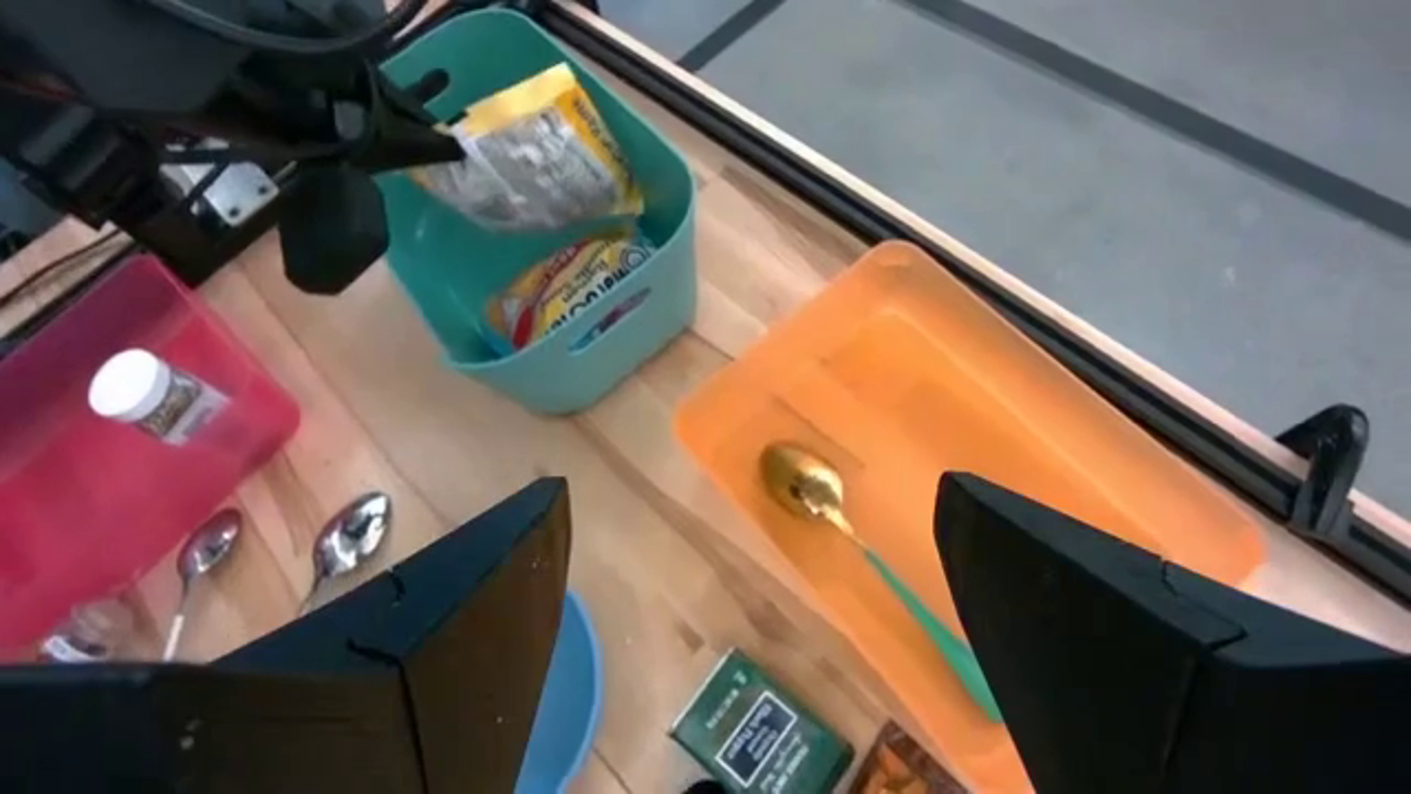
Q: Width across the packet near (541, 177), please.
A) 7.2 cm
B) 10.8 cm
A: B
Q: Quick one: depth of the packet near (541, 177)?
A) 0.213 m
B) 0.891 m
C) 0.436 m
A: C
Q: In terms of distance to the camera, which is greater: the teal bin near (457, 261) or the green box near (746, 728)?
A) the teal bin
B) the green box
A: A
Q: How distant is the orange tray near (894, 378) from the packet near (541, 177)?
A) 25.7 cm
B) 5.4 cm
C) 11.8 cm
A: A
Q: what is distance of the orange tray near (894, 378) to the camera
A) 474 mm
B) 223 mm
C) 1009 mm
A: A
